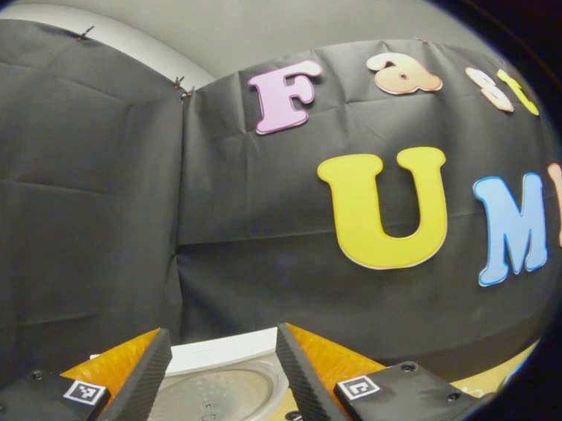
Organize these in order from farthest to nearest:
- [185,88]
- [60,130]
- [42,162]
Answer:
[185,88]
[60,130]
[42,162]

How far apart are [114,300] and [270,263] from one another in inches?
18.63

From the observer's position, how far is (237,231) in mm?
708

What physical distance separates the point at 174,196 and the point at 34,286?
2.049ft

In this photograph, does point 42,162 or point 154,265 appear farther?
point 154,265

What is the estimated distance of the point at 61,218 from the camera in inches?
16.05

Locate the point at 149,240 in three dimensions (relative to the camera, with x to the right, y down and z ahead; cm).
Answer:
(-42.6, 10.9, 67.4)

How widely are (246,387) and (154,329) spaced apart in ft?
1.798

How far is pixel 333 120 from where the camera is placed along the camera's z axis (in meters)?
0.677

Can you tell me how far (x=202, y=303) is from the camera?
68.4cm

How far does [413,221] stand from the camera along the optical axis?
1.751 ft

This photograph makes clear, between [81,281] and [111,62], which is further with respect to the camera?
[111,62]

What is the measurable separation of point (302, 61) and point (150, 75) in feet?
2.330

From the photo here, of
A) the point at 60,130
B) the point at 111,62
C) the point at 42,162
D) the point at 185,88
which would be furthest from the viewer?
the point at 185,88

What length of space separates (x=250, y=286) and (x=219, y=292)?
0.111 metres

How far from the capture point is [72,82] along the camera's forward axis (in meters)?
0.449

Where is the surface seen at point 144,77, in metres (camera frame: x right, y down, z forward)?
(-0.573, -0.735, 0.799)

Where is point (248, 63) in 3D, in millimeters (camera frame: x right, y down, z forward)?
(-252, -2011, 2320)

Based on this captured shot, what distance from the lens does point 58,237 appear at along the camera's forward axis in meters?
0.392

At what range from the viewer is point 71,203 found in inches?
17.49

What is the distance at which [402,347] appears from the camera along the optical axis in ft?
1.527

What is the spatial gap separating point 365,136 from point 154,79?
0.983m

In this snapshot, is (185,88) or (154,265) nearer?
(154,265)
